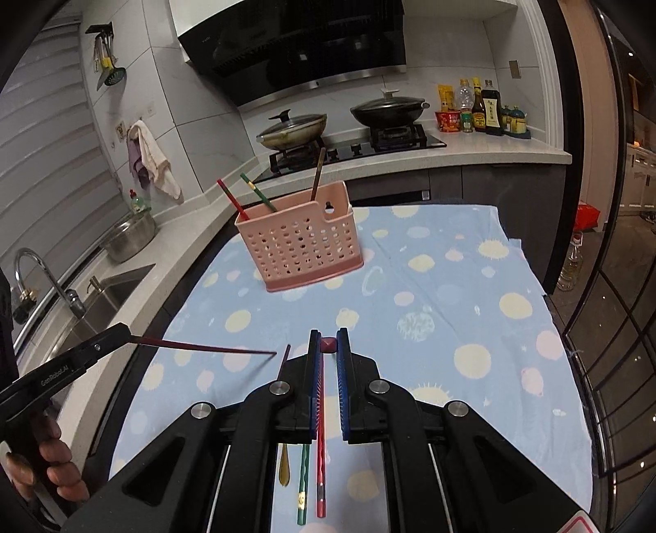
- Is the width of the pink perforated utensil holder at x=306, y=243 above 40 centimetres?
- no
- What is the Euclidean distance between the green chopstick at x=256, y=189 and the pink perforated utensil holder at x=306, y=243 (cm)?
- about 12.9 centimetres
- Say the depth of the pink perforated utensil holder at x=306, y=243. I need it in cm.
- about 40.7 centimetres
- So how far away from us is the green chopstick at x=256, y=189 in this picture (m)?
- about 0.405 metres
